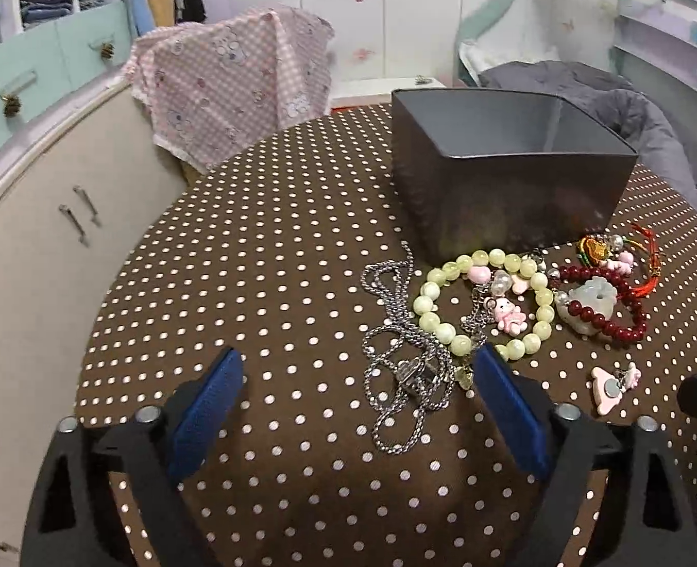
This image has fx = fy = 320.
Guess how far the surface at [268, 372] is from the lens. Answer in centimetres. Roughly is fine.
Approximately 13 cm.
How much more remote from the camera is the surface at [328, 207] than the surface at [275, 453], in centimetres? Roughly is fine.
It's 9 cm farther away.
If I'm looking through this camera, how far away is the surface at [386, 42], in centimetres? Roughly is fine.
The camera is 121 cm from the surface at [386, 42].
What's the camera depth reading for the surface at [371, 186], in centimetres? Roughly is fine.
21 cm.
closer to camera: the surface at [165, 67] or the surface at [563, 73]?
It looks like the surface at [165, 67] is nearer.
